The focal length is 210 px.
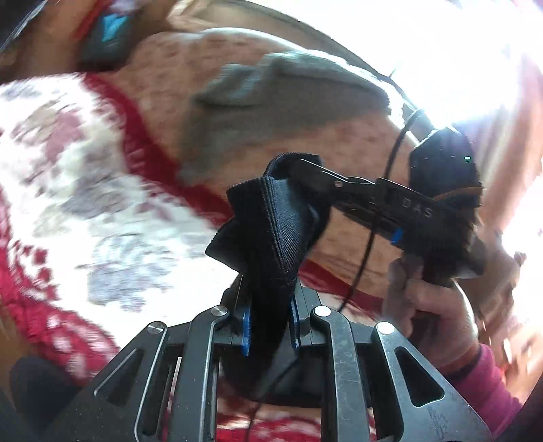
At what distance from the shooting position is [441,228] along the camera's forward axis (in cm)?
9.5

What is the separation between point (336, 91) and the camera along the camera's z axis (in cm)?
50.6

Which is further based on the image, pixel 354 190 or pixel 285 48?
pixel 285 48

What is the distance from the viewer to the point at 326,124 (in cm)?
54.8

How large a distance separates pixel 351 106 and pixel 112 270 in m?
0.688

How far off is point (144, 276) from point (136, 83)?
0.651m

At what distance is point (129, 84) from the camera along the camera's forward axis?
47.8 centimetres

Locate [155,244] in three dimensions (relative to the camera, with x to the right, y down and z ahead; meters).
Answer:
(-0.176, 0.034, 0.290)

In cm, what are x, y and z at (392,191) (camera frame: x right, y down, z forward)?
(6.9, -1.7, 10.2)

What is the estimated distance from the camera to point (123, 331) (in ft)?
0.552

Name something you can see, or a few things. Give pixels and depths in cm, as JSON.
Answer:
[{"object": "grey garment", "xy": [271, 102], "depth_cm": 50.1}, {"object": "black pants", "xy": [268, 235], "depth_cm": 8.7}]

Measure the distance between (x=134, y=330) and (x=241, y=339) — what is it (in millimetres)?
195

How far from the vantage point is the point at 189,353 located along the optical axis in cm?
5.4

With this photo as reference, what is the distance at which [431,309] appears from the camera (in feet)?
0.402

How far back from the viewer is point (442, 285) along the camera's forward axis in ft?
0.393

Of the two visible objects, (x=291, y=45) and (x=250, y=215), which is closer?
(x=250, y=215)

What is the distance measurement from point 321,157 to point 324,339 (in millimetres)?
570

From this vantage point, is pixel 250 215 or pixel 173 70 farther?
pixel 173 70
